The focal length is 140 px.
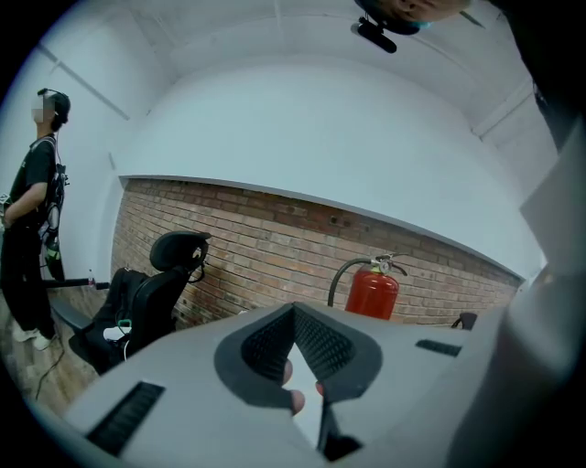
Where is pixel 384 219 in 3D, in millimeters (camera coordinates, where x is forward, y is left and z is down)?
(647, -481, -80)

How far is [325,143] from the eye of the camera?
644 millimetres

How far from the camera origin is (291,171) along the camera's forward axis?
64.3 cm

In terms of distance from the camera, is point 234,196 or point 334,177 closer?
point 334,177

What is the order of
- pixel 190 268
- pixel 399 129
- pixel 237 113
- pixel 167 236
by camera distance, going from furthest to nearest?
pixel 237 113, pixel 399 129, pixel 190 268, pixel 167 236

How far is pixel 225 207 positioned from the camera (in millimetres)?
814

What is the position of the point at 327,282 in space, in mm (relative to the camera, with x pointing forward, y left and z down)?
(710, -188, 259)

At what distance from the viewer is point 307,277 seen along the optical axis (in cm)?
72.3

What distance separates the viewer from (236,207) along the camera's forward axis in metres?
0.807

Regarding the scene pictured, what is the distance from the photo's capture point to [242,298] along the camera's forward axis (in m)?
0.735

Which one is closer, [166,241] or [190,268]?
[166,241]

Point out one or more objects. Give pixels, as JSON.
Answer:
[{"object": "person", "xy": [32, 211]}]

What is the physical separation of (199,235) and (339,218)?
26.85 inches

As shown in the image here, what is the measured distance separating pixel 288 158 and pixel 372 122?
58.2cm

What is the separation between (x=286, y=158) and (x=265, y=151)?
126 mm

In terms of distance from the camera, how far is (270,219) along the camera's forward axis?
77.9cm

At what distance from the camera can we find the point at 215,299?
747 millimetres

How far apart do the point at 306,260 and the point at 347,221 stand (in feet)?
1.030
